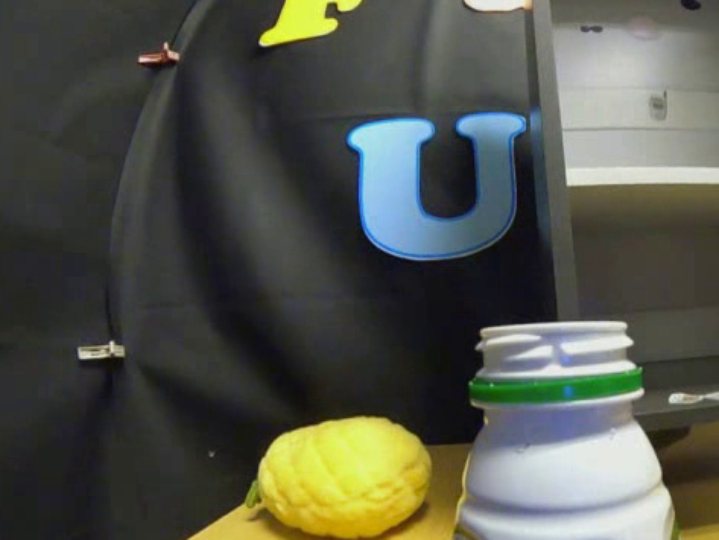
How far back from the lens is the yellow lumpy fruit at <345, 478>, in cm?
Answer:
43.7 cm
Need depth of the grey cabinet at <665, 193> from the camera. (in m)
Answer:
0.338 m
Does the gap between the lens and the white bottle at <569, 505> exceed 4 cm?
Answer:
yes
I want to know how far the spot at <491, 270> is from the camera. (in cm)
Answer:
79.7 cm
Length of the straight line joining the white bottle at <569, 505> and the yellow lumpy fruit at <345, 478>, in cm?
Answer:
40.7 cm
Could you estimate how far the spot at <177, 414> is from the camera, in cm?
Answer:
90.6 cm
